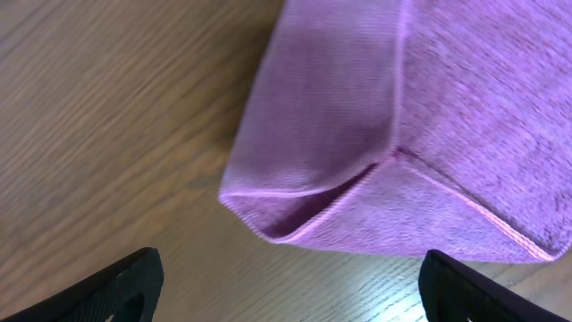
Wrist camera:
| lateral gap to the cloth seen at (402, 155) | right: 7 cm |
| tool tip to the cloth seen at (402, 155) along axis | 9 cm |
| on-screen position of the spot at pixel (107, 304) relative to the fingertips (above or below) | below |
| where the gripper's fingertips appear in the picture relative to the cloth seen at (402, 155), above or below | below |
